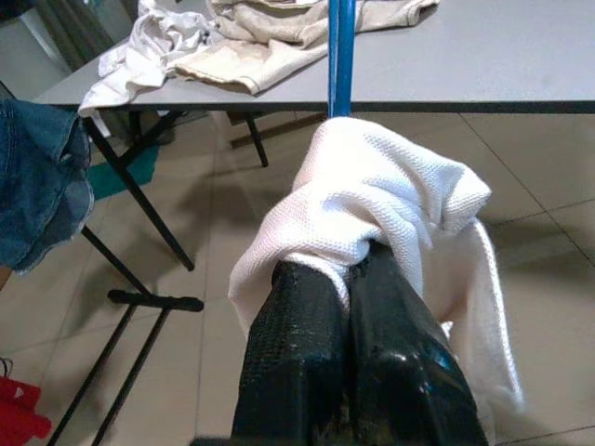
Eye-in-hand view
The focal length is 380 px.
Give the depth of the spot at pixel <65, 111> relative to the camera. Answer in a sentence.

Seen from the camera, the spot at pixel <65, 111> lies at a depth of 0.759 m.

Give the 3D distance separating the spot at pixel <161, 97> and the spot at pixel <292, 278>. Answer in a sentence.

distance from the spot at pixel <161, 97> to the spot at pixel <292, 278> is roughly 0.678 m

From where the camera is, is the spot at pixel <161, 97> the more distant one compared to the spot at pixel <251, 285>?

Yes.

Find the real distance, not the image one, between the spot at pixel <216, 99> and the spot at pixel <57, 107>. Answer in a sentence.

A straight line from the spot at pixel <216, 99> to the spot at pixel <57, 107> would be 0.405 m long.

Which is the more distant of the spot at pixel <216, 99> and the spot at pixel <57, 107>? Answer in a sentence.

Seen from the camera, of the spot at pixel <216, 99> and the spot at pixel <57, 107> the further one is the spot at pixel <57, 107>.

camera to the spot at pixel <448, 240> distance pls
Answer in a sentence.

The camera is separated from the spot at pixel <448, 240> by 0.100 m.

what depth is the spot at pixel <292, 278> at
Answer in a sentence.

From the look of it, the spot at pixel <292, 278> is 0.070 m from the camera.

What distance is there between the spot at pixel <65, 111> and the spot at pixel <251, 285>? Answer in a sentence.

The segment joining the spot at pixel <65, 111> and the spot at pixel <251, 285> has a length of 0.856 m.

